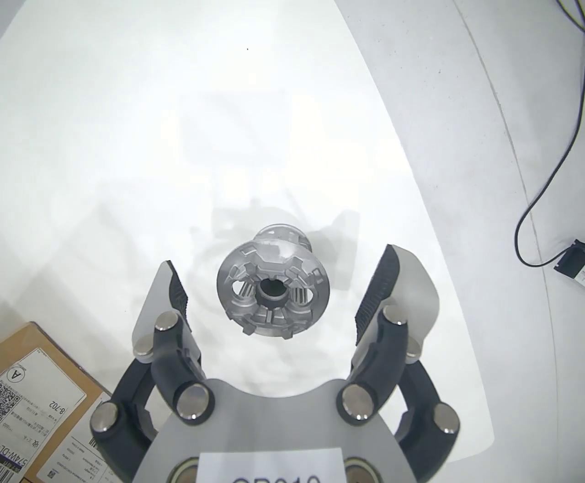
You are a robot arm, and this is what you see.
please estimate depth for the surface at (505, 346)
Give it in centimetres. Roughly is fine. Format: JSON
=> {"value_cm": 81}
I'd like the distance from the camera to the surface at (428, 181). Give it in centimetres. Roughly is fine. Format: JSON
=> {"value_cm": 66}
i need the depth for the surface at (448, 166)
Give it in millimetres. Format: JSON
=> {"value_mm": 638}
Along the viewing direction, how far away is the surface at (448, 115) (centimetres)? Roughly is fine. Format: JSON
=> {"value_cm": 59}
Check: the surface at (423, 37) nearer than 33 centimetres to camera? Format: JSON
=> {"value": false}
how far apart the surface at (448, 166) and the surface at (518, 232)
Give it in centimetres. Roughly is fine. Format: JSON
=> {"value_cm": 34}
